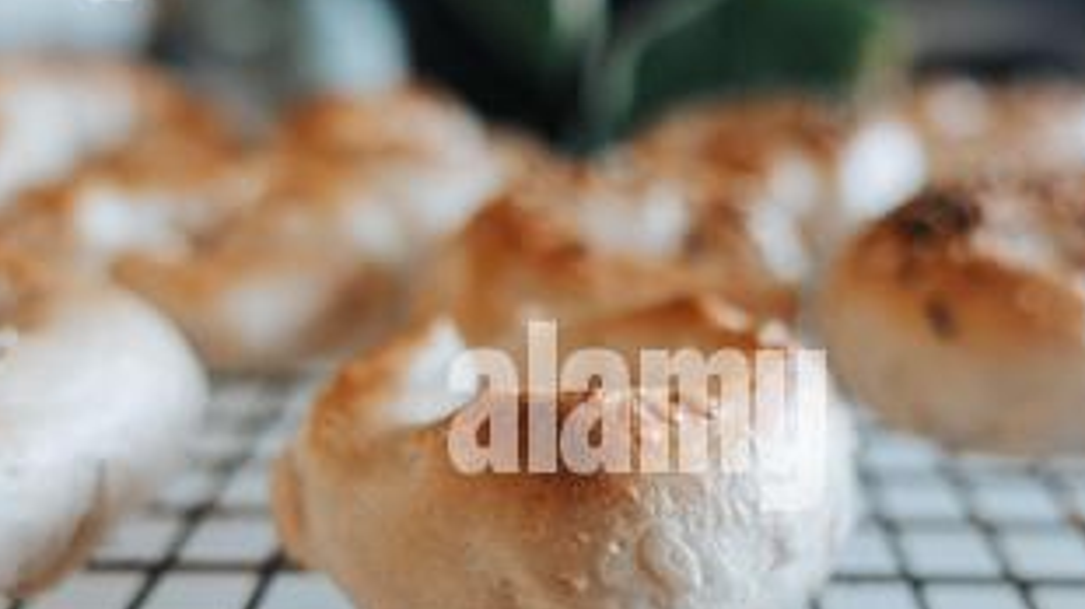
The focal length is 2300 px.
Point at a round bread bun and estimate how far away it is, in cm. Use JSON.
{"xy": [568, 523], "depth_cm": 42.1}
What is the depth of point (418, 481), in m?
0.434
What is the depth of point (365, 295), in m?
0.574
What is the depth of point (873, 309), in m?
0.530
